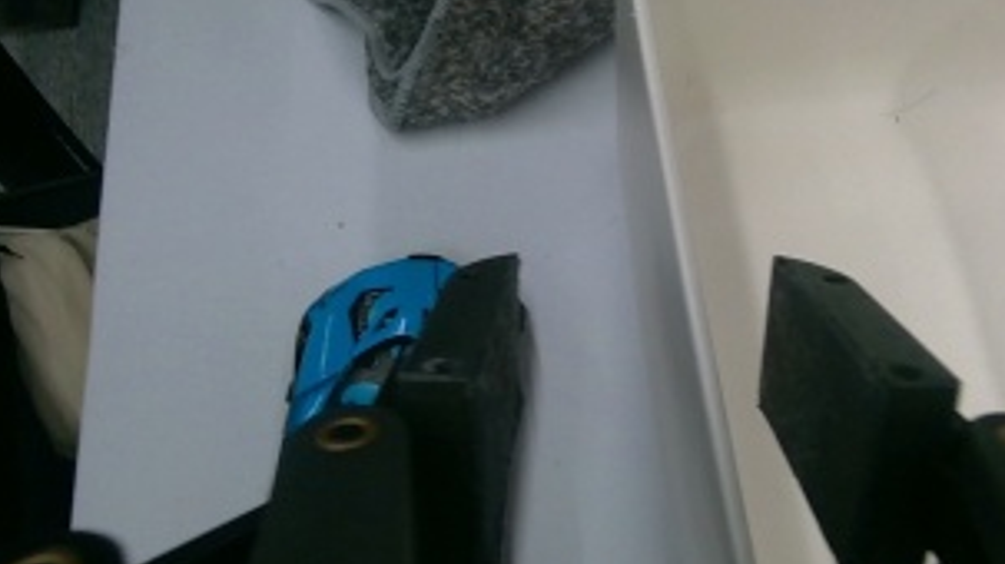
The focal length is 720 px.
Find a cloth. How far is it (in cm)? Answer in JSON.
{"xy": [44, 253], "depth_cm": 35.7}
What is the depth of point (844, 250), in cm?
25.2
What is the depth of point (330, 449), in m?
0.066
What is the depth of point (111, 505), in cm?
22.8
